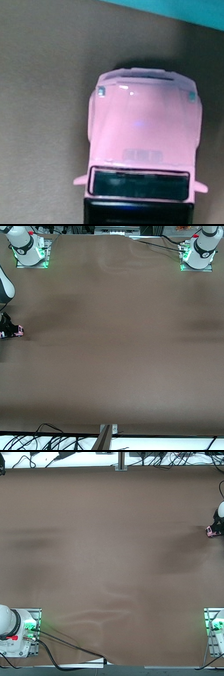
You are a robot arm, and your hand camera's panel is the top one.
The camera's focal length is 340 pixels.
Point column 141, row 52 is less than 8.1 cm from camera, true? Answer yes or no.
no
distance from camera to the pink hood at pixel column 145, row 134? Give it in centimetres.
14.3 cm
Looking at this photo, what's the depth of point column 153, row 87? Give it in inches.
5.8 in
